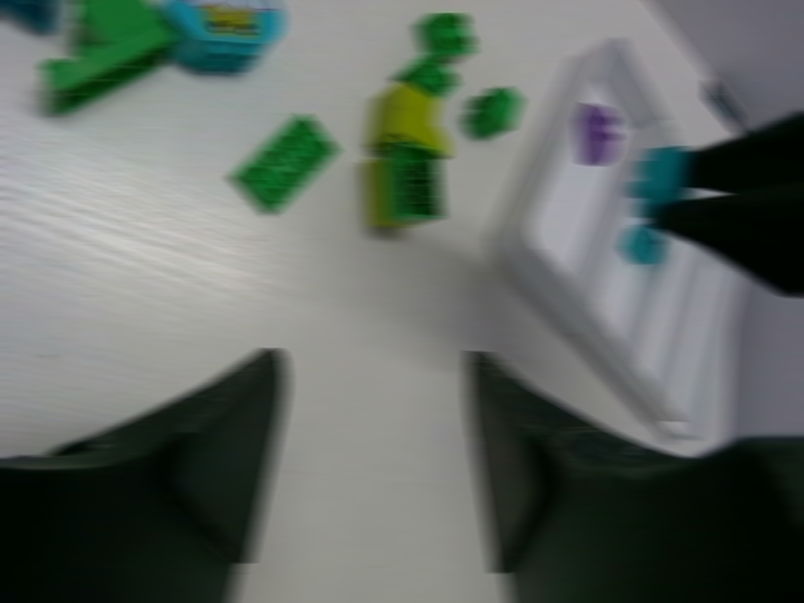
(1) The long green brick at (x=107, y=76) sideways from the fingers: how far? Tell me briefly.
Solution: Maybe 13.9 centimetres left.
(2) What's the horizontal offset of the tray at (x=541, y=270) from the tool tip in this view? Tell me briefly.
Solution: Just about 12.6 centimetres right.
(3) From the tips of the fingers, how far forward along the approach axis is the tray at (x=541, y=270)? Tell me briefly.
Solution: About 19.9 centimetres along the axis.
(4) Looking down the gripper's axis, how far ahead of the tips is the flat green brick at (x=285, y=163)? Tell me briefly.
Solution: Roughly 17.8 centimetres.
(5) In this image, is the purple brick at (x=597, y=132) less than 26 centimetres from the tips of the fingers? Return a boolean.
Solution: false
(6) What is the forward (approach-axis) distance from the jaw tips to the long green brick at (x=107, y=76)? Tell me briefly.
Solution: 16.1 centimetres in the pointing direction.
